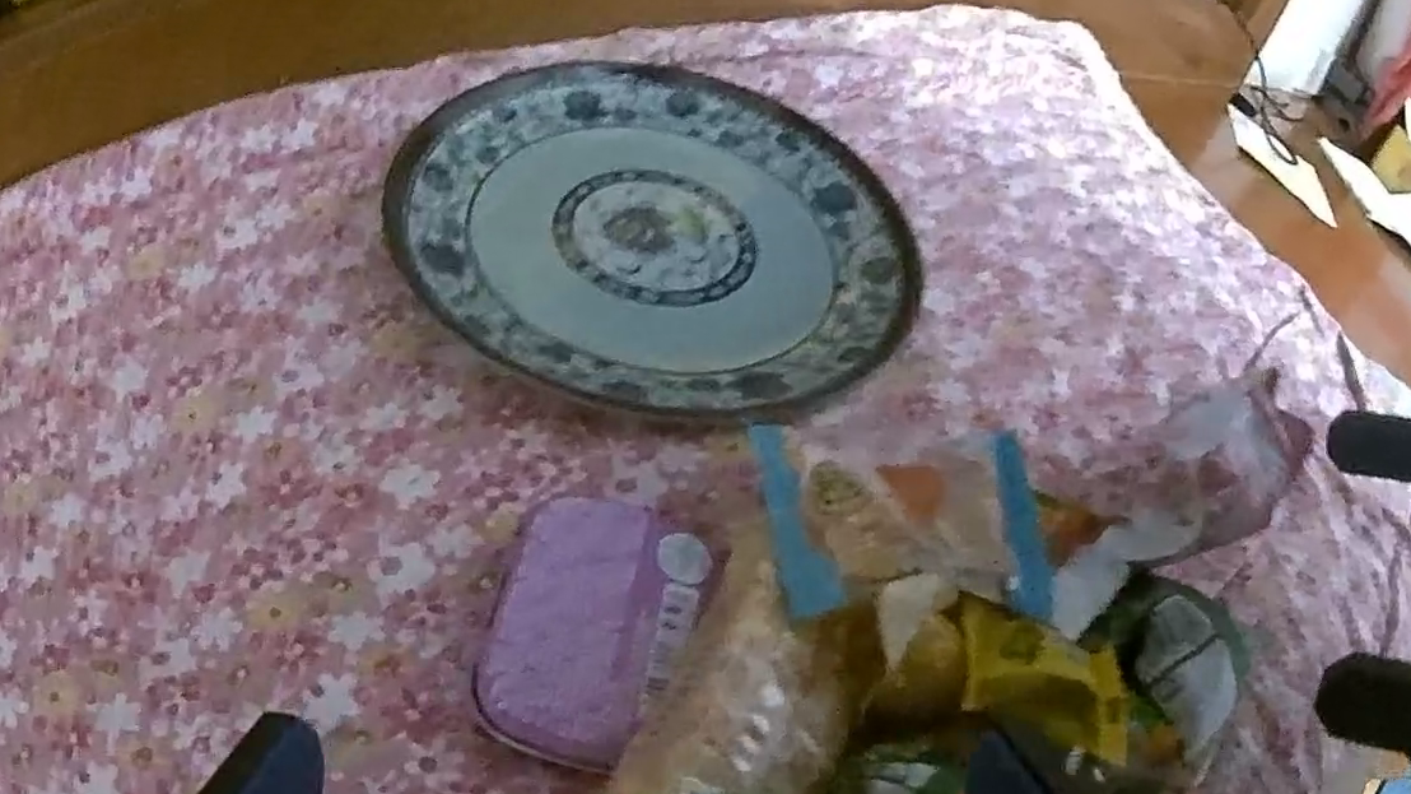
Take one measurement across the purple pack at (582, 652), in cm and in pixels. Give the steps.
True size: about 6.0 cm
Edge pixels: (546, 759), (634, 503)
Apparent size = sqrt((634 - 546)^2 + (759 - 503)^2) = 271 px
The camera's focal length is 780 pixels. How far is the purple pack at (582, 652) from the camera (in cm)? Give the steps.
Distance from the camera = focal length * true size / apparent size = 780 * 6.0 / 271 = 17.3 cm
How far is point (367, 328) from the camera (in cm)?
21.3
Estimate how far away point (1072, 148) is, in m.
0.342
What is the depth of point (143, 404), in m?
0.189
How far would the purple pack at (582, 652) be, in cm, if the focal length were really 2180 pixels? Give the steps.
Distance from the camera = focal length * true size / apparent size = 2180 * 6.0 / 271 = 48.3 cm
